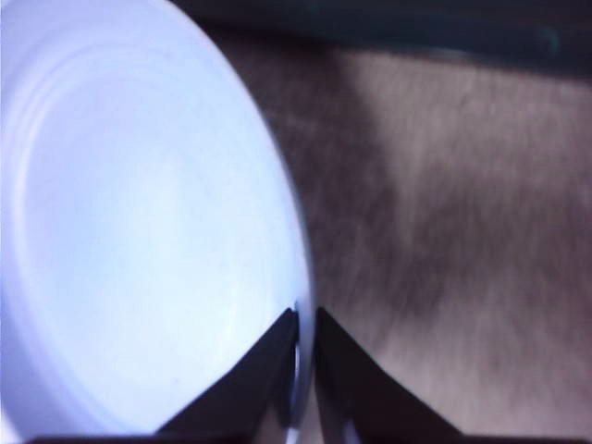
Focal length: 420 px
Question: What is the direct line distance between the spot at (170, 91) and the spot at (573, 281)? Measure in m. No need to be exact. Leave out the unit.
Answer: 0.13

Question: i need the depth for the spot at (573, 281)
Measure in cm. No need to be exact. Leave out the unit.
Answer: 10

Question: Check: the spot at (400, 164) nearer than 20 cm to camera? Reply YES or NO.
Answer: YES

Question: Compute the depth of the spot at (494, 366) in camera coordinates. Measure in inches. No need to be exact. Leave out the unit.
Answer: 5

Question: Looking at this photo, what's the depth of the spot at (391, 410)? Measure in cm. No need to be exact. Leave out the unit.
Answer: 7

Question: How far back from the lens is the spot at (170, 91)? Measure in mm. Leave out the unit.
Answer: 137

